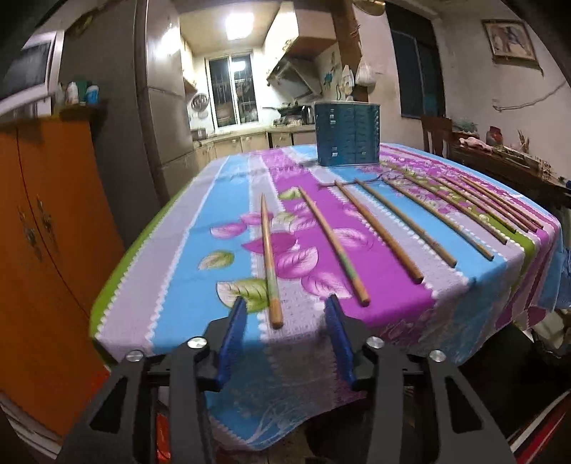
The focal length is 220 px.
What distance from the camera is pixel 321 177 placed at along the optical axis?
374 millimetres

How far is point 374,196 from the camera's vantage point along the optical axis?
282mm

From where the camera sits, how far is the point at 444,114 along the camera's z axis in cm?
163.7

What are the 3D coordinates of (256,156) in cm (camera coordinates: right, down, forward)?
(-9.2, -28.0, 66.8)

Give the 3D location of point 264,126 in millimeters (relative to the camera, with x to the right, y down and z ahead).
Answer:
(-308, -1791, 3035)

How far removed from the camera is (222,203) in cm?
31.7

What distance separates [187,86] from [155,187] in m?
2.481

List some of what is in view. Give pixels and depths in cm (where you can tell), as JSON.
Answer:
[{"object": "chopstick", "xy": [270, 264], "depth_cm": 17.3}, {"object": "orange cabinet", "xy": [46, 228]}]

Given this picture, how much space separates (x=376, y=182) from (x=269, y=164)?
11.32 inches

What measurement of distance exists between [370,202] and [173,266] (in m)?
0.238

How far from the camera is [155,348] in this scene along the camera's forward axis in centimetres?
11.3

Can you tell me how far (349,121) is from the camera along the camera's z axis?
386 mm

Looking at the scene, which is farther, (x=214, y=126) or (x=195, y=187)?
(x=214, y=126)

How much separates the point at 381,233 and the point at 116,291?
0.259 meters

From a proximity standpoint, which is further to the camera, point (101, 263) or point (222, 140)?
point (222, 140)

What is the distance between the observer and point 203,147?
1.914m

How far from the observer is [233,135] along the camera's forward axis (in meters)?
2.841

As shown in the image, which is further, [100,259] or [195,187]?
[100,259]
